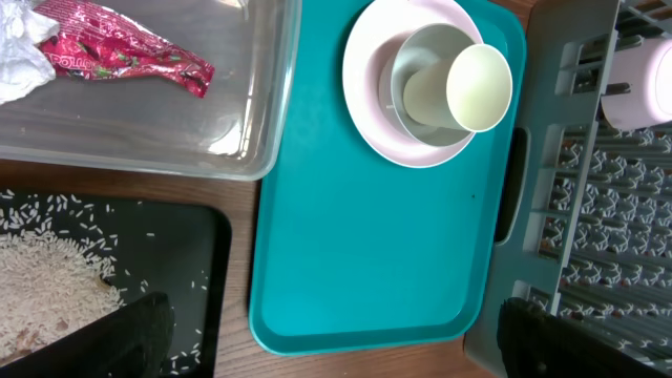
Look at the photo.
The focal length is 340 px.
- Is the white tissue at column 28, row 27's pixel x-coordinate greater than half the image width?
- No.
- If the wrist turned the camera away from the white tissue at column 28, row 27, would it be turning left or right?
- Right.
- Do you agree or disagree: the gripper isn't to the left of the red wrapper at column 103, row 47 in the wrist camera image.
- Agree.
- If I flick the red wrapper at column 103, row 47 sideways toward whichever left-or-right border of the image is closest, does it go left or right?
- Left.
